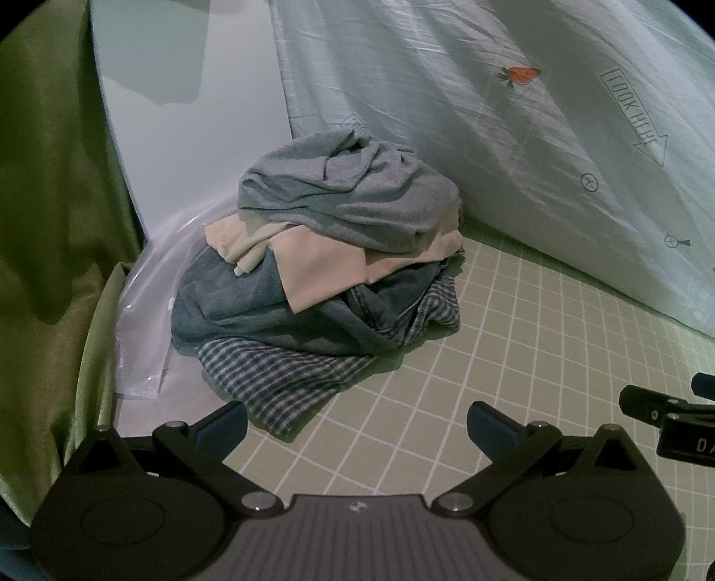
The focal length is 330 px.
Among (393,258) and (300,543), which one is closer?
(300,543)

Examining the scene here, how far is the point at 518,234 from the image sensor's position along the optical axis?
0.529 meters

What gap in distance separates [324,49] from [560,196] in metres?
0.527

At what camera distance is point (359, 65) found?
0.485 metres

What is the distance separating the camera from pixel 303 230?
1.113 ft

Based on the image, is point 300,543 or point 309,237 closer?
point 300,543

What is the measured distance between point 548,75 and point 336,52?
15.91 inches

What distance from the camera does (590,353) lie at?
1.150 ft

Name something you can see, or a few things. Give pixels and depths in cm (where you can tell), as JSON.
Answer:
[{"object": "green grid mat", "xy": [513, 357], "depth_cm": 35.0}, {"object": "green curtain", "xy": [48, 201]}, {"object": "grey garment", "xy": [357, 196], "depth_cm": 36.3}, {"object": "white board", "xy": [187, 111], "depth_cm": 40.9}, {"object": "blue checked shirt", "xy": [286, 380], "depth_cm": 30.7}]

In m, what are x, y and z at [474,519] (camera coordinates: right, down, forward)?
(0.022, 0.037, 0.053)

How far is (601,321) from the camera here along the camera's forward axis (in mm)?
395

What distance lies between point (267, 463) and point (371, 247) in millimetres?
247

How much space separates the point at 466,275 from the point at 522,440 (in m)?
0.411

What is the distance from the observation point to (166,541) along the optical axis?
0.042 metres

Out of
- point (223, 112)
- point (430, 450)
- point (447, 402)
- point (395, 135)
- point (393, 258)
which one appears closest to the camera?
point (430, 450)

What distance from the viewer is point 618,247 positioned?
39.6 cm

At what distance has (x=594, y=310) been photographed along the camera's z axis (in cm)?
41.2

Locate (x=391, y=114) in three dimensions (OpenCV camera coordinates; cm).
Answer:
(5.9, -38.8, 52.1)
